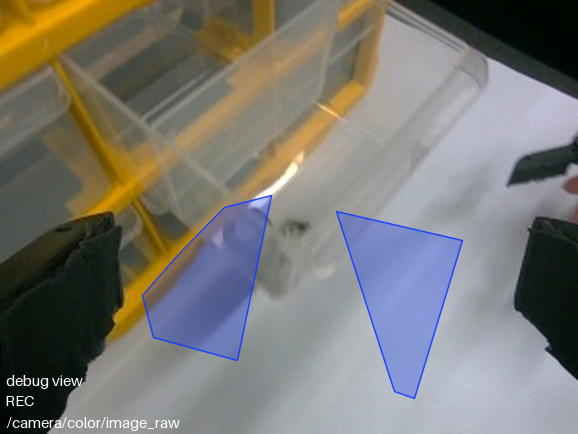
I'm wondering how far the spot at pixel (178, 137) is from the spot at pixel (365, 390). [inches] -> 8.6 inches.
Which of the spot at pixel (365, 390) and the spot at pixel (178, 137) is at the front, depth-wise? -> The spot at pixel (178, 137).
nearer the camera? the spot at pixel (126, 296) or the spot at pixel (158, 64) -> The spot at pixel (158, 64).
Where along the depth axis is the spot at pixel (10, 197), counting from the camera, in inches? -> 6.6 inches.
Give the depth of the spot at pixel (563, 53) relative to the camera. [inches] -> 46.2 inches.
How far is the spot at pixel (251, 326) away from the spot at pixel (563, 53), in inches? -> 51.8 inches.
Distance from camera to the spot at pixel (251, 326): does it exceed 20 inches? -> No.
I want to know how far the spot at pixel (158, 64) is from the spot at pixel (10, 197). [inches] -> 3.9 inches.
